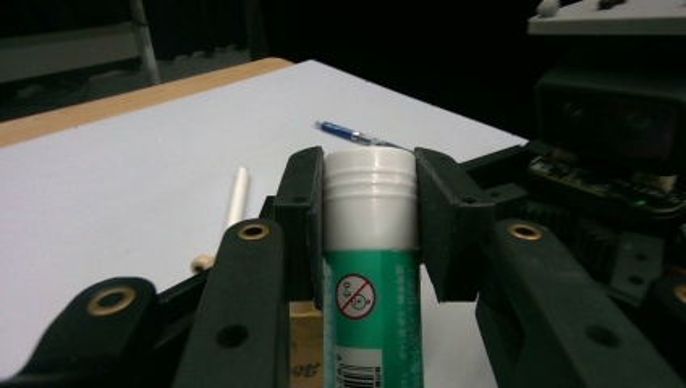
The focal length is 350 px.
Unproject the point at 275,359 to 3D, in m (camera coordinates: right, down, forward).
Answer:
(-0.009, 0.022, 0.047)

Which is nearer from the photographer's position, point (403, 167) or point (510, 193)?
point (403, 167)

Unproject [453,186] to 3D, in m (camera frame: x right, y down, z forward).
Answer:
(0.025, -0.002, 0.078)

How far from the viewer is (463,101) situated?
2.975 feet

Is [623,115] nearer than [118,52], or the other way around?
[623,115]

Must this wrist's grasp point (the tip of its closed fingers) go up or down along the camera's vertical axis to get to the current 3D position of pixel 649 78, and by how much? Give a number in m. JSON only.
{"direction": "up", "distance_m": 0.033}

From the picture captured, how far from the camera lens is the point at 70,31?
1.450 m

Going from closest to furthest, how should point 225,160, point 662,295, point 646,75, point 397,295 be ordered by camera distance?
point 662,295
point 397,295
point 646,75
point 225,160

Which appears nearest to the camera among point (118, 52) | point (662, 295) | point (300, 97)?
point (662, 295)

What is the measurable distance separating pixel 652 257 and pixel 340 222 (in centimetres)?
9.5

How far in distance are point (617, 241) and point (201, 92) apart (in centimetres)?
50.9

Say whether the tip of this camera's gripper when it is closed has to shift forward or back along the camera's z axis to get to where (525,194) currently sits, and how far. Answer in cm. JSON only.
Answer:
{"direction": "forward", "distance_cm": 2.6}

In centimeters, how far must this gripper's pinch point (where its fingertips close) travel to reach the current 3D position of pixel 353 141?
33.0

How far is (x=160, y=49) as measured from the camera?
217.3 cm

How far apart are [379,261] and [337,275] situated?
0.037 ft

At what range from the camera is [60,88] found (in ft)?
5.978

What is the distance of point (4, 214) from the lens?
284 millimetres

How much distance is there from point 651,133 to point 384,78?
1.024m

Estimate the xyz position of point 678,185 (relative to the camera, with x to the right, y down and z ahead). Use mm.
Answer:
(112, -3, 117)

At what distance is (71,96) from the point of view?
1.767m

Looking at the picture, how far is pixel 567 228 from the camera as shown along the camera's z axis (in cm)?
13.3

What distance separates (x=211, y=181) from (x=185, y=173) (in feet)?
0.097

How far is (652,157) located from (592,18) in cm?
5.3

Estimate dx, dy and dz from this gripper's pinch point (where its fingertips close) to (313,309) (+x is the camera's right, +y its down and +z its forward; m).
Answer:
(-0.018, 0.058, 0.054)

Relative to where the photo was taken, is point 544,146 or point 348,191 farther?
point 544,146

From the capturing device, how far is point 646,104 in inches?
4.32

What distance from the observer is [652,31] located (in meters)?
0.111
